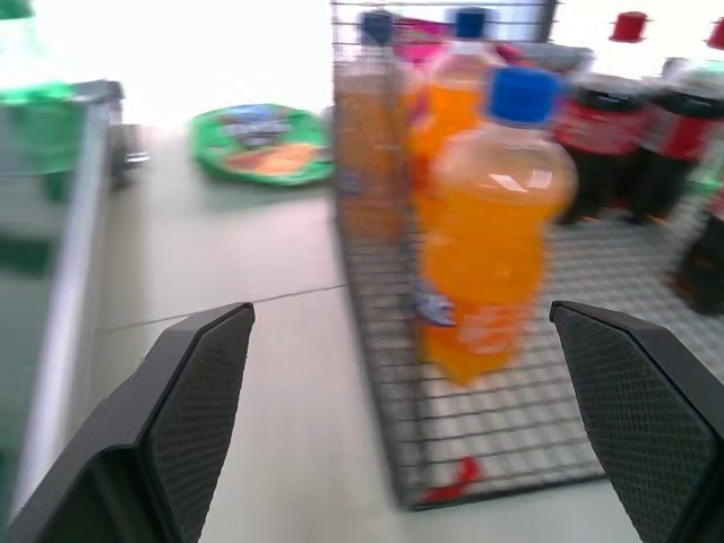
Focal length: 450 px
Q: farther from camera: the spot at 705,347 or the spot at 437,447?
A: The spot at 705,347
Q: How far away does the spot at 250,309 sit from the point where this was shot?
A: 10.2 centimeters
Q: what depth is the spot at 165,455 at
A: 6.2 centimeters
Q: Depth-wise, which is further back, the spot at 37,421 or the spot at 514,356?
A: The spot at 514,356
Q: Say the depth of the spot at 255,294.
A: 31.6 centimeters
